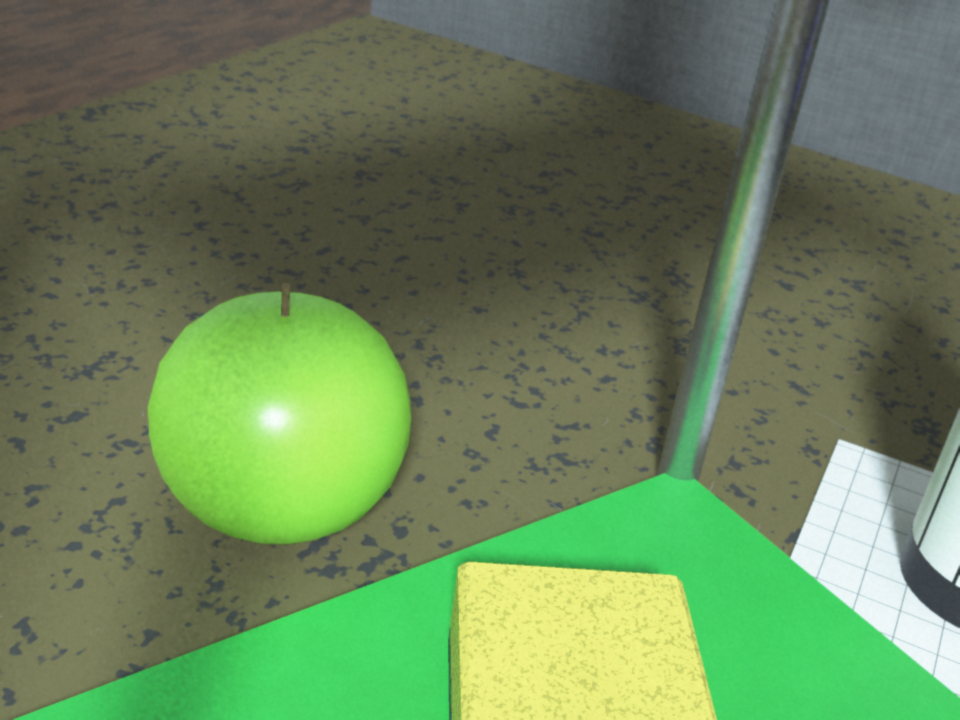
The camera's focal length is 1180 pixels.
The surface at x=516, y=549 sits 38.3 cm from the camera.
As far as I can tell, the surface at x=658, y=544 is 39.4 cm from the camera.
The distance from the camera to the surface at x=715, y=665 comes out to 35.0 cm.
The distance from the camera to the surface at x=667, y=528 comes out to 40.1 cm.
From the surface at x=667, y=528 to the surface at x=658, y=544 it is 1.0 cm.
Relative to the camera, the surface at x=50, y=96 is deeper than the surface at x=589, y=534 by 208.2 cm.
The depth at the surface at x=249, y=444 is 33.8 cm.
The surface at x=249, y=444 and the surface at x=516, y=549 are 9.8 cm apart.
